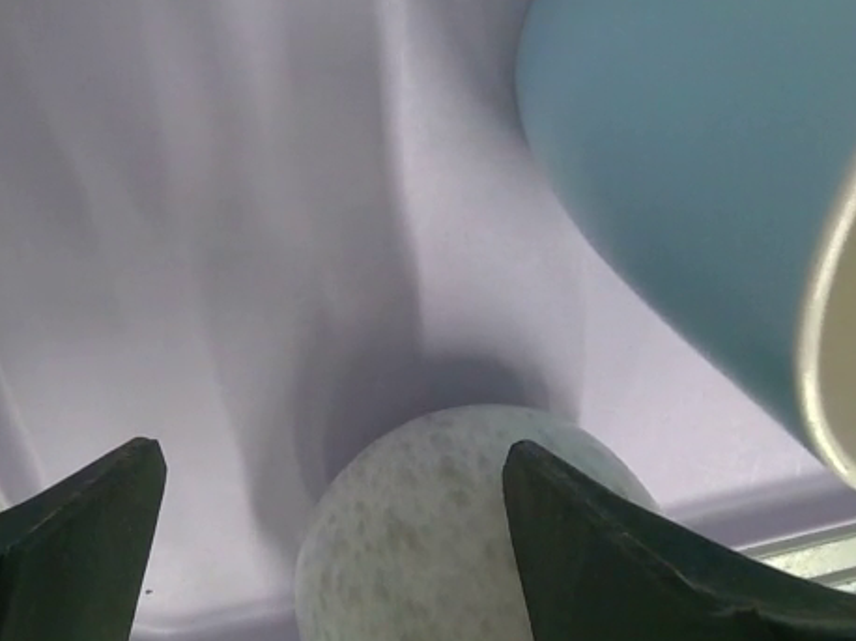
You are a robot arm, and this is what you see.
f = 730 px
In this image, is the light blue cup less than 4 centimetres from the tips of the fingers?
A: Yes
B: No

B: No

